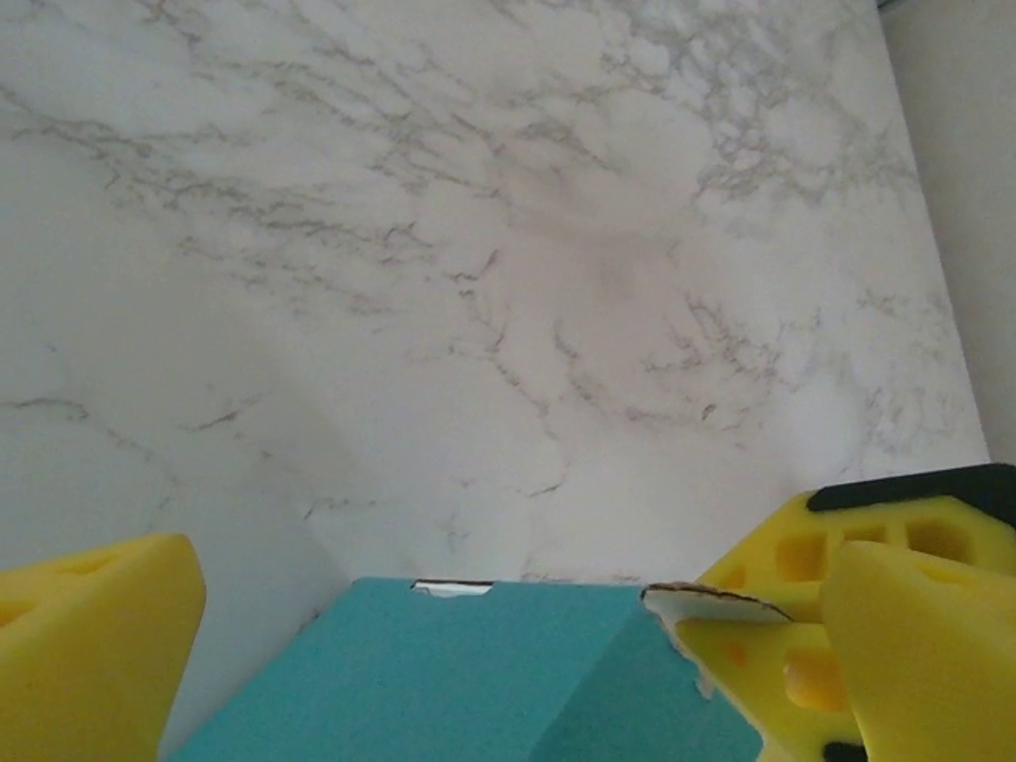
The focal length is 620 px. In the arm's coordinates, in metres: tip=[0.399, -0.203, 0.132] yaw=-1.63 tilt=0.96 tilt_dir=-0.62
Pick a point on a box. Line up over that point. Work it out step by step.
Box: at (415, 670)
Spot straight below the gripper: (273, 552)
Offset right in the image ~ 0.012 m
Offset up in the image ~ -0.023 m
Image right, in the arm's axes = (cos(yaw), sin(yaw)) = (cos(-1.63), sin(-1.63)) = (-0.059, -0.998)
Image up, in the arm's axes = (-sin(yaw), cos(yaw)) = (0.998, -0.059)
Move = offset right * image right + offset up * image up = 0.012 * (-0.059, -0.998) + (-0.023) * (0.998, -0.059) = (-0.024, -0.011) m
New position = tip + move = (0.399, -0.203) + (-0.024, -0.011) = (0.375, -0.214) m
Distance to move = sqrt((-0.024)**2 + (-0.011)**2) = 0.026 m
Already lined up (within 0.02 m)? 0.026 >= 0.02, so no
